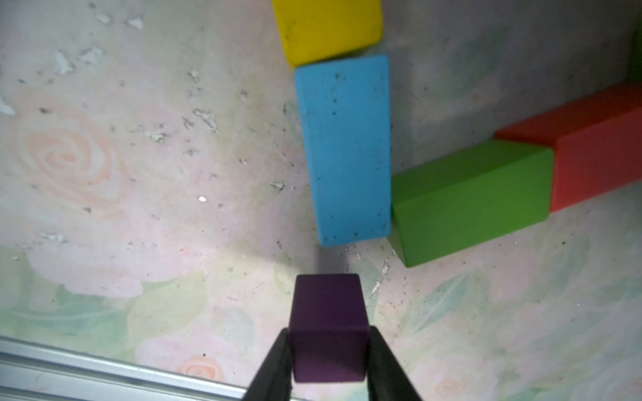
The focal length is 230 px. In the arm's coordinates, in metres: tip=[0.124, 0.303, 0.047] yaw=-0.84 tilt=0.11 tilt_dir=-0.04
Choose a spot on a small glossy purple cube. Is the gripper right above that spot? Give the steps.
Small glossy purple cube: pixel (326, 309)
Spot straight below the gripper: (323, 333)
Gap right in the picture ≈ 0.001 m
Gap up in the picture ≈ 0.014 m
Picture right, in the arm's axes = (cos(yaw), sin(yaw)) = (cos(-0.84), sin(-0.84)) = (0.667, -0.745)
Picture up, in the arm's axes = (-sin(yaw), cos(yaw)) = (0.745, 0.667)
Move = gap right × picture right + gap up × picture up = 0.001 × (0.667, -0.745) + 0.014 × (0.745, 0.667) = (0.011, 0.009) m
Target = tip + move = (0.124, 0.303) + (0.011, 0.009) = (0.135, 0.312) m
Length of the move = √(0.011² + 0.009²) = 0.014 m
Lined up (within 0.02 m)? 0.014 < 0.02, so yes
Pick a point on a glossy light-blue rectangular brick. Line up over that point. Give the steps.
Glossy light-blue rectangular brick: pixel (347, 149)
Spot straight below the gripper: (323, 333)
Gap right in the picture ≈ 0.008 m
Gap up in the picture ≈ 0.071 m
Picture right, in the arm's axes = (cos(yaw), sin(yaw)) = (cos(-0.84), sin(-0.84)) = (0.667, -0.745)
Picture up, in the arm's axes = (-sin(yaw), cos(yaw)) = (0.745, 0.667)
Move = gap right × picture right + gap up × picture up = 0.008 × (0.667, -0.745) + 0.071 × (0.745, 0.667) = (0.058, 0.041) m
Target = tip + move = (0.124, 0.303) + (0.058, 0.041) = (0.182, 0.344) m
Length of the move = √(0.058² + 0.041²) = 0.071 m
Lined up already (within 0.02 m)? 0.071 ≥ 0.02, so no
